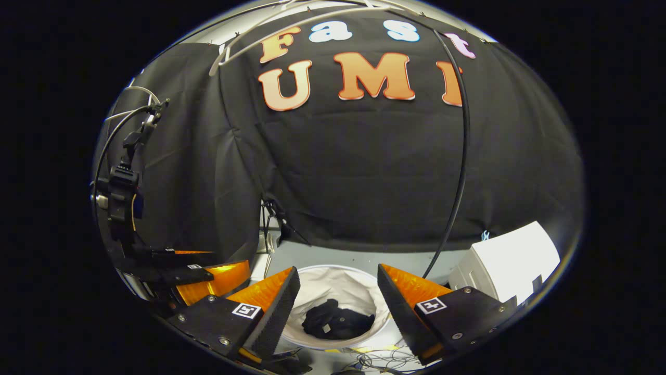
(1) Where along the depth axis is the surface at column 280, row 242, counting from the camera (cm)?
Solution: 119.7 centimeters
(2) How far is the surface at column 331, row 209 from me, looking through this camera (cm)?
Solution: 100.6 centimeters
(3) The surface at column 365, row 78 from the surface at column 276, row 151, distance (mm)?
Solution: 658 millimeters
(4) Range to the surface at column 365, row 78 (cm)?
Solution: 60.9 centimeters
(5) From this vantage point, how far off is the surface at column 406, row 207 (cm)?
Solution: 88.7 centimeters
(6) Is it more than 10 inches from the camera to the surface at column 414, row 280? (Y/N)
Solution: N
